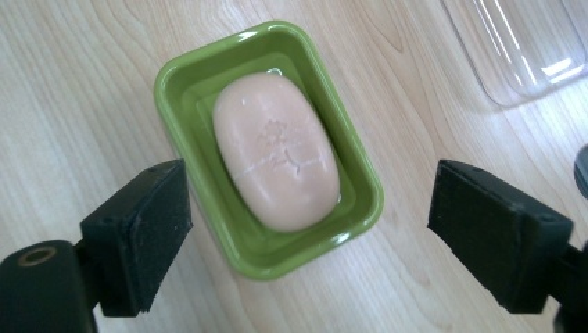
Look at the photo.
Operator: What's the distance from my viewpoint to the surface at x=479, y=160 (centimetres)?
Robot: about 21.2 cm
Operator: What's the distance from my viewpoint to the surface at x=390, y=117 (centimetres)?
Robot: about 20.8 cm
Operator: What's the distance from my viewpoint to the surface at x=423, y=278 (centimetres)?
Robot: about 19.9 cm
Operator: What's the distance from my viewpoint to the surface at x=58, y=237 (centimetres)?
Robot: about 17.8 cm
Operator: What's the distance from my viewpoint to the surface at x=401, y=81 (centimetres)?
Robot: about 21.2 cm
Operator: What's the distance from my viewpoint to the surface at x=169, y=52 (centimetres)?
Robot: about 19.8 cm
